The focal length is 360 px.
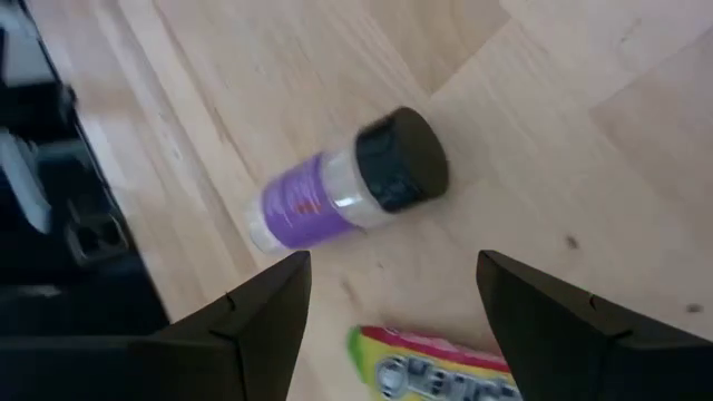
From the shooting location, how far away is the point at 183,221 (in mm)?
341

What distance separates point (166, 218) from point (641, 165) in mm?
374

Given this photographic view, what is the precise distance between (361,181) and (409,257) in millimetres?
66

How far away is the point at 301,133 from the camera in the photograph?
0.766 ft

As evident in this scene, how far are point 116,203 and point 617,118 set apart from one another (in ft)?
1.592

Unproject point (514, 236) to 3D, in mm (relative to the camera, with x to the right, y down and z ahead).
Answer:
(72, 15, 166)

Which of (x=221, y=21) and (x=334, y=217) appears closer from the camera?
(x=334, y=217)

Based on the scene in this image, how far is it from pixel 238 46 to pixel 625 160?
241 mm

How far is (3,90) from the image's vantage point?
686 mm

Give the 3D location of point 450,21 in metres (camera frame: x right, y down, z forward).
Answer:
(0.043, -0.085, 0.168)

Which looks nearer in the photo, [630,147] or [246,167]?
[630,147]

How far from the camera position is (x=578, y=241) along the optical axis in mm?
151

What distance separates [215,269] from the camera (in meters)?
0.320

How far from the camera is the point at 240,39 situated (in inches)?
10.02

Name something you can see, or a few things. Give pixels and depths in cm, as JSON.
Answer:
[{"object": "black cap", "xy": [398, 159], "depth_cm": 14.6}, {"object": "packet", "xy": [447, 373], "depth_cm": 16.8}, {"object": "bottle", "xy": [351, 183], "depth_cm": 15.9}]

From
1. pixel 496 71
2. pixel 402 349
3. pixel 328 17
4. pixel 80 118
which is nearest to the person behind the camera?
pixel 496 71

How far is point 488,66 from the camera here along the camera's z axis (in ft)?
0.527

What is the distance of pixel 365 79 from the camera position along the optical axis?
0.653ft
